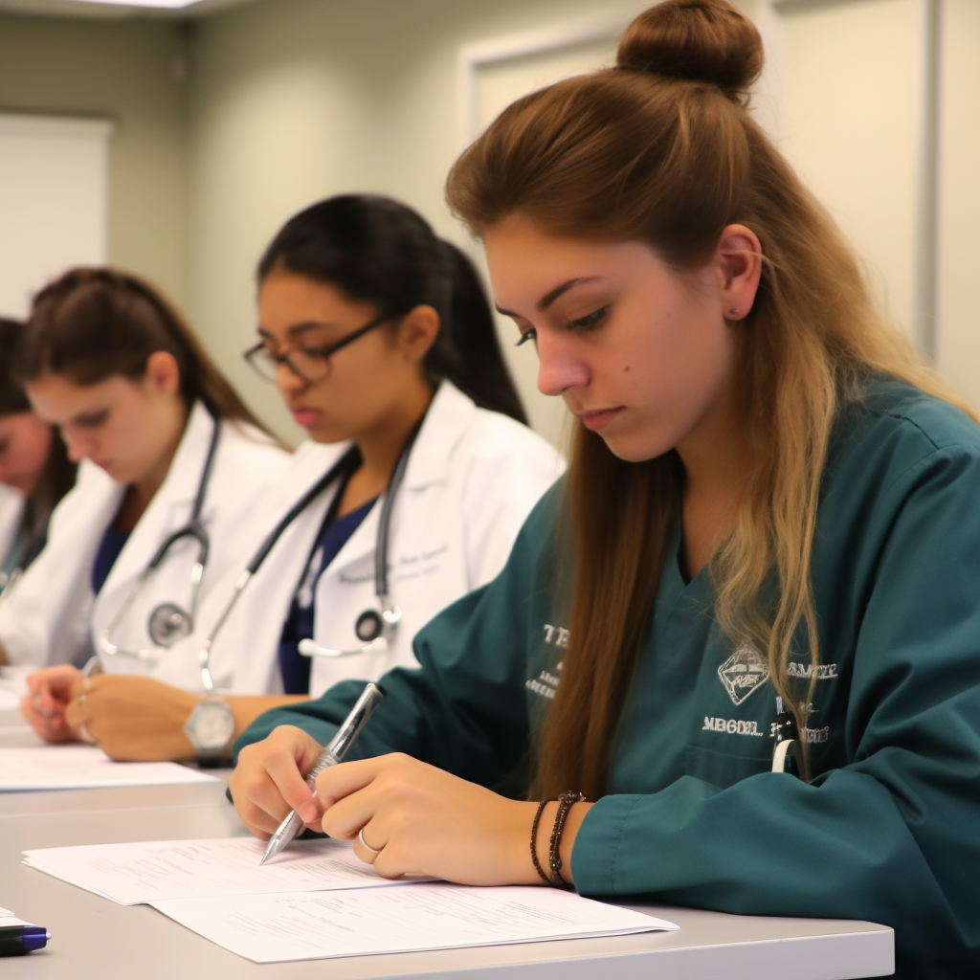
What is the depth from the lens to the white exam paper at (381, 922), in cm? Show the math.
Edges: (151, 903), (675, 929)
Actual size across the line of sight ≈ 28.6 cm
Apparent size = √((675 − 151)² + (929 − 903)²) = 525 px
Focal length ≈ 2510 px
Depth = focal length × actual size ÷ apparent size = 2510 × 28.6 ÷ 525 = 136.7 cm
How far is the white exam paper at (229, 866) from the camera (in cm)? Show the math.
Edges: (27, 864), (351, 844)
Actual size across the line of sight ≈ 19.3 cm
Apparent size = √((351 − 27)² + (864 − 844)²) = 325 px
Depth = focal length × actual size ÷ apparent size = 2510 × 19.3 ÷ 325 = 149.1 cm
